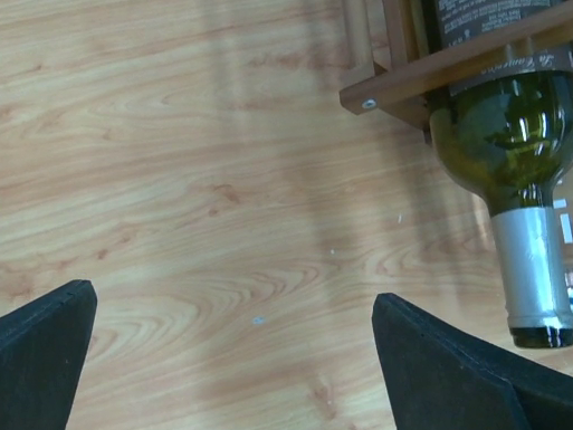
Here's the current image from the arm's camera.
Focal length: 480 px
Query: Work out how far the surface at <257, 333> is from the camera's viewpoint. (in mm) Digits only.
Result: 380
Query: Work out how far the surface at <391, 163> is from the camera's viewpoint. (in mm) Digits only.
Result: 427
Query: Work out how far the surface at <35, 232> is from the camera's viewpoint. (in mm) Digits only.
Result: 370
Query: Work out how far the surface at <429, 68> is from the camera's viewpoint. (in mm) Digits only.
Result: 235
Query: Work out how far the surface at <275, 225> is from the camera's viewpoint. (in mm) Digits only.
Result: 401
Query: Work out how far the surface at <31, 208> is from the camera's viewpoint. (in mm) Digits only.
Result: 374
